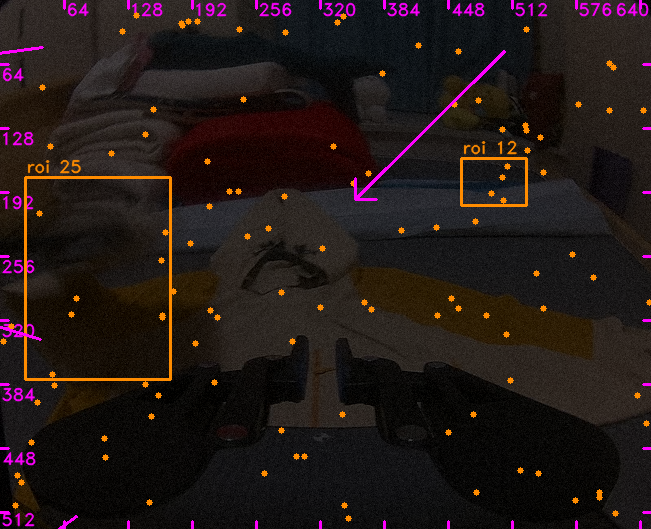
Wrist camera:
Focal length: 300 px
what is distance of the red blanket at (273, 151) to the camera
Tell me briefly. Roughly 27.9 in from the viewpoint.
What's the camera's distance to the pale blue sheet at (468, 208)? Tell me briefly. About 28.0 in.
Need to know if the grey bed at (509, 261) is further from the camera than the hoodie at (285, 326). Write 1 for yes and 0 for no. 1
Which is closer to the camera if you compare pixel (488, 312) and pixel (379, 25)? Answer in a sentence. It's pixel (488, 312).
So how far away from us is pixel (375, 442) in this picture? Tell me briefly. Looks like 2.1 in.
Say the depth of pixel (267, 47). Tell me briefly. 29.9 in, roughly.
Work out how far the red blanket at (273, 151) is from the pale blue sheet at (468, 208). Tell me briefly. ~20.4 in
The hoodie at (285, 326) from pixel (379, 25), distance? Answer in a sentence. The distance is about 75.7 in.
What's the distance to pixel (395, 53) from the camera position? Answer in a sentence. The camera is 59.2 in from pixel (395, 53).
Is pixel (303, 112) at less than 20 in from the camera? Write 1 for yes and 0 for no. 0
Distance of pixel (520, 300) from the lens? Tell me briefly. Depth: 18.1 in.
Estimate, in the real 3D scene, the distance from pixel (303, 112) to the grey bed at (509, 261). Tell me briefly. Roughly 25.5 in in a straight line.
